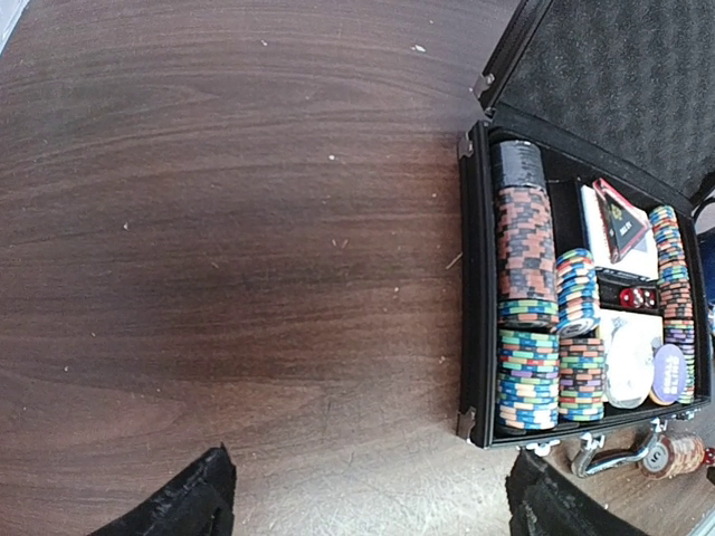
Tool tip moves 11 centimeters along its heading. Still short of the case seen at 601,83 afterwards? yes
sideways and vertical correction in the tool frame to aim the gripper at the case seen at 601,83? right by 166 millimeters, up by 129 millimeters
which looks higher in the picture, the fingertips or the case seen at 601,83 the case seen at 601,83
